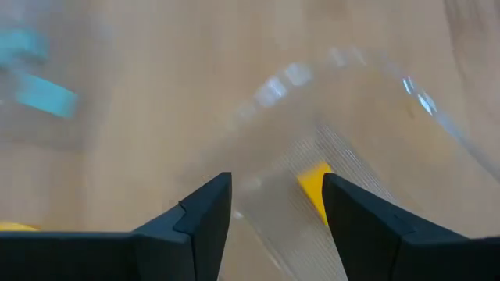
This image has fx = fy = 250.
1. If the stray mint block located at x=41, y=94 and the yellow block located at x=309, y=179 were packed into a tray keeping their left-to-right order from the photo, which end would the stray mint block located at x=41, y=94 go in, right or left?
left
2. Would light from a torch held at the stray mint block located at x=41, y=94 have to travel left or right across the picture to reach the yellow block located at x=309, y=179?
right
